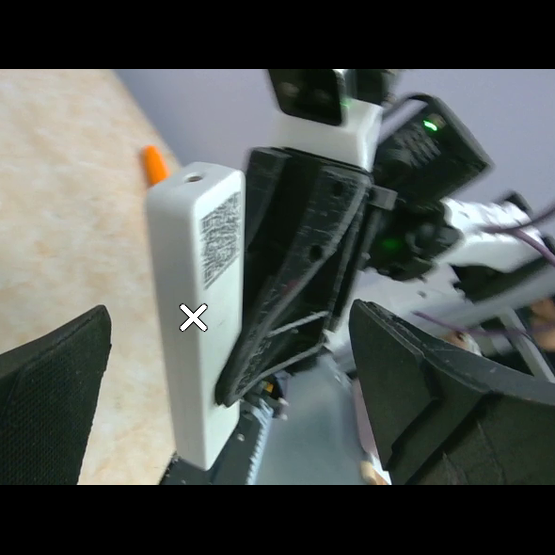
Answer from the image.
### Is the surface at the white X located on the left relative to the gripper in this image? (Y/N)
Y

